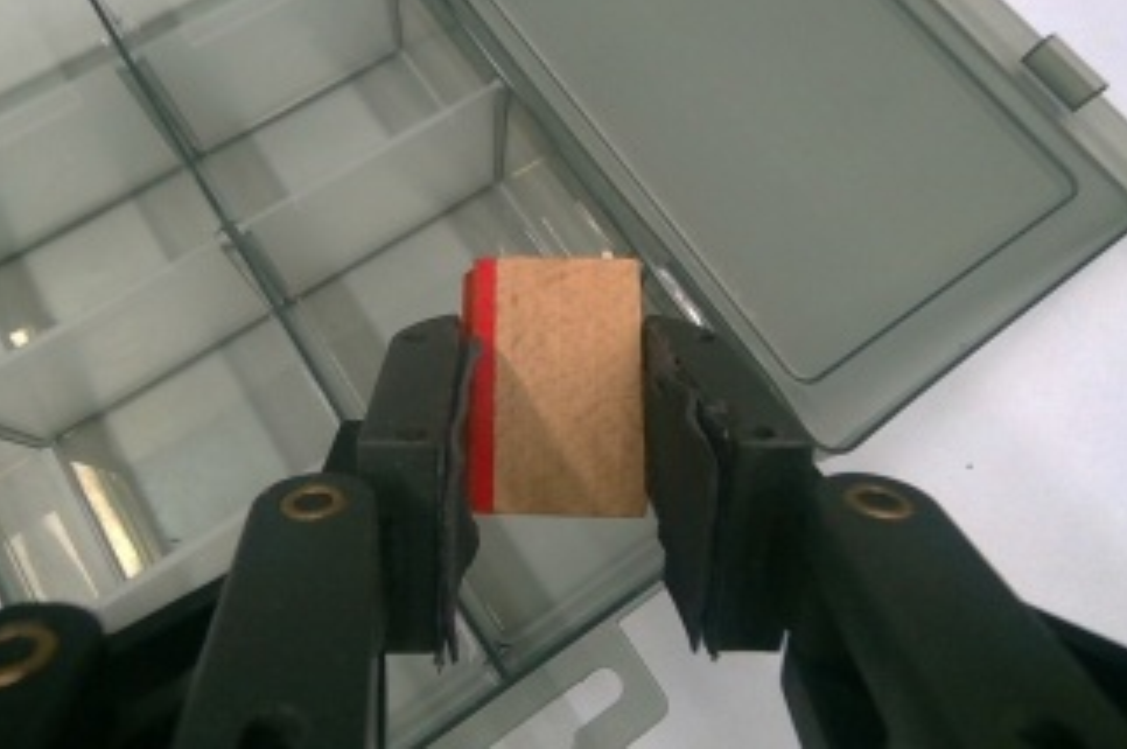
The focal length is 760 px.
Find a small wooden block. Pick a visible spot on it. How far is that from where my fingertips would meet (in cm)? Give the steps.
Where the fingertips would meet: at (548, 387), depth ≈ 11.2 cm
Small wooden block: at (547, 306), depth ≈ 8.8 cm
Ahead = object depth − fingertip depth = 8.8 − 11.2 = -2.4 cm
Right of the fingertips ≈ -0.2 cm
Down from the fingertips ≈ -1.1 cm
Total distance = √(ahead² + right² + down²) = √((-2.4)² + (-0.2)² + (-1.1)²) = 2.6 cm
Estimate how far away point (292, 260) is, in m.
0.168
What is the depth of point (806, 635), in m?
0.071
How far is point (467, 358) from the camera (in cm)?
8.7
